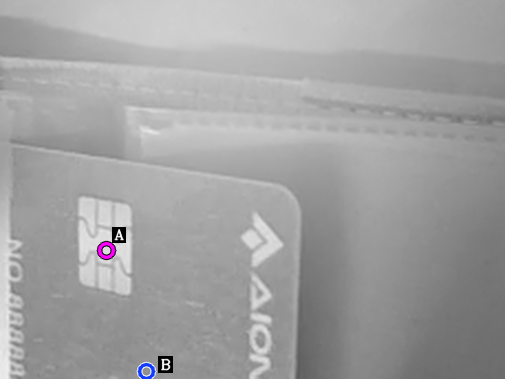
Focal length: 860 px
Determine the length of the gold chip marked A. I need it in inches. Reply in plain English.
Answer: Approximately 0.5 in.
